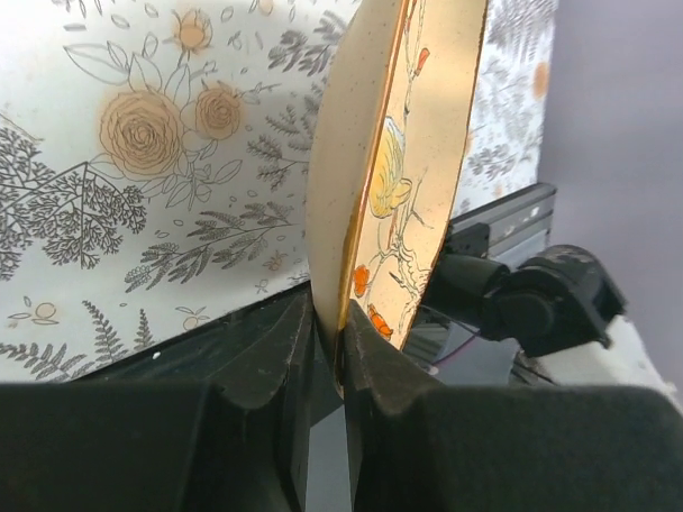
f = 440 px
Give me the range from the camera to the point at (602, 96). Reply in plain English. The point at (602, 96) is at a depth of 53.4 centimeters.
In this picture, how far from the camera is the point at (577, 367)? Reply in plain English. As far as I can tell, the point at (577, 367) is 32.4 centimeters from the camera.
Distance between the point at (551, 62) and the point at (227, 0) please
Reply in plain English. The actual distance between the point at (551, 62) and the point at (227, 0) is close to 48.2 centimeters.
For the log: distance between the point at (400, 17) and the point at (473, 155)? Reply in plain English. The distance separating the point at (400, 17) and the point at (473, 155) is roughly 35.5 centimeters.
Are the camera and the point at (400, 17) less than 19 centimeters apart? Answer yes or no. Yes
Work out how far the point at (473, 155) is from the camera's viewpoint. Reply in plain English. Measured from the camera, the point at (473, 155) is 43.3 centimeters away.
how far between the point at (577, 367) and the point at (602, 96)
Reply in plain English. The vector from the point at (577, 367) to the point at (602, 96) has a length of 37.5 centimeters.
